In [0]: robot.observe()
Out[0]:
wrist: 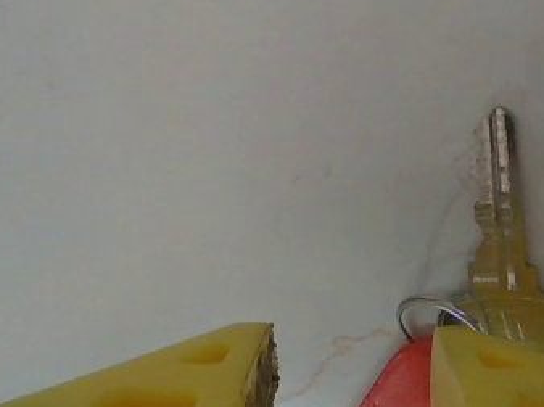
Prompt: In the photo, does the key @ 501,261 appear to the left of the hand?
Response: No

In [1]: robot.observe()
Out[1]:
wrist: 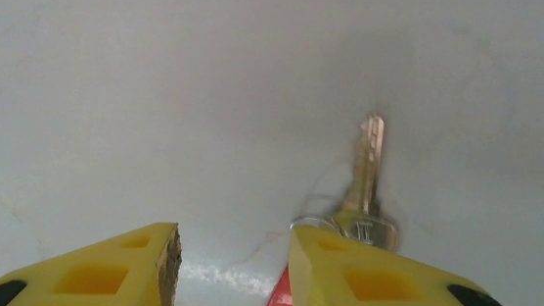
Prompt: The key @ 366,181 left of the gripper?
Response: No

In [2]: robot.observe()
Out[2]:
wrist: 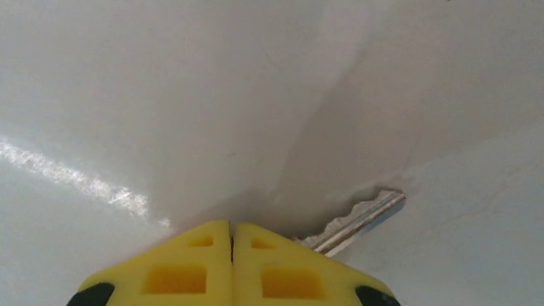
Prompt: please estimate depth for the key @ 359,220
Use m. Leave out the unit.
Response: 0.098

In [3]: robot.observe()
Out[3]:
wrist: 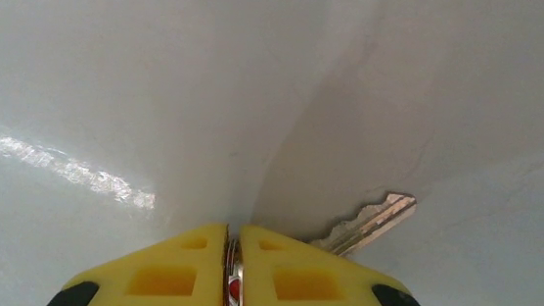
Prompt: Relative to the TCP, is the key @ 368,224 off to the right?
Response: Yes

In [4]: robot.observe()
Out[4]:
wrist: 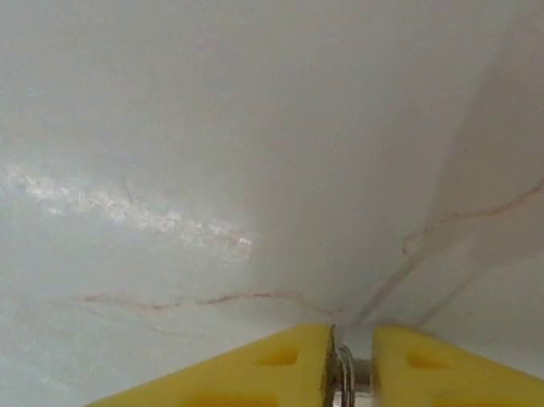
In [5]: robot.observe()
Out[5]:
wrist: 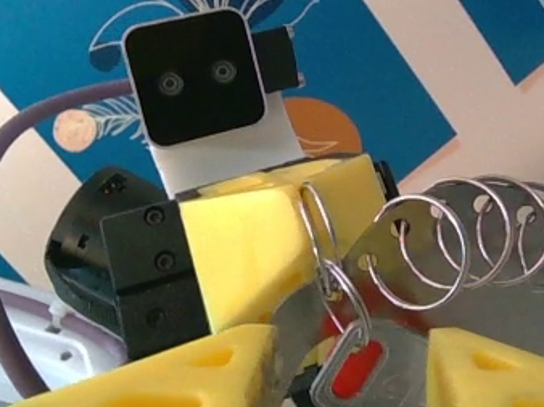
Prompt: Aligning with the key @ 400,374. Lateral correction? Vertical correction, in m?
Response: 0.010 right; 0.031 down

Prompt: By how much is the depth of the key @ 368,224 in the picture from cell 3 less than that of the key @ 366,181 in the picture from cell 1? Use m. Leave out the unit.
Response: 0.032

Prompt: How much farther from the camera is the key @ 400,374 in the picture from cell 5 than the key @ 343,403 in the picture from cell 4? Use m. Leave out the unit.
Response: 0.024

